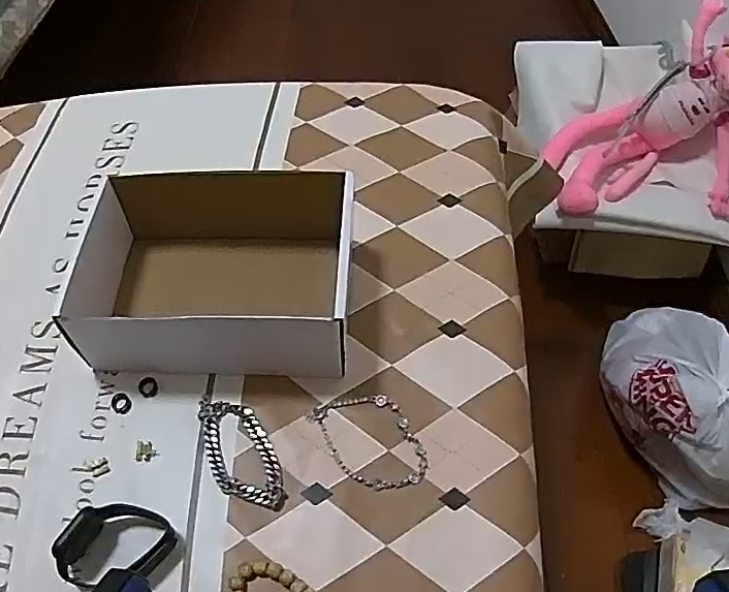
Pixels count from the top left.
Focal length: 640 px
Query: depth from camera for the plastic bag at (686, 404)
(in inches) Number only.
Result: 27.0
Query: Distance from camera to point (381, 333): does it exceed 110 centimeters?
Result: no
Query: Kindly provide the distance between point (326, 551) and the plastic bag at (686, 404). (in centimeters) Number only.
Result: 52.9
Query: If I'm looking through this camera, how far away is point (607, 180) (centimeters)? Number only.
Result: 87.4
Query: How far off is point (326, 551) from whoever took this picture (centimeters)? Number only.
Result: 35.1
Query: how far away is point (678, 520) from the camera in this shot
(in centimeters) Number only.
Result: 75.4
